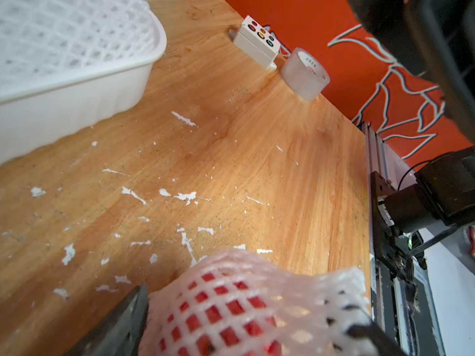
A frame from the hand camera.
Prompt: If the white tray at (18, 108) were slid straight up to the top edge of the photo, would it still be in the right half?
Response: no

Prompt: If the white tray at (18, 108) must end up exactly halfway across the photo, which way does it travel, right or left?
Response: right

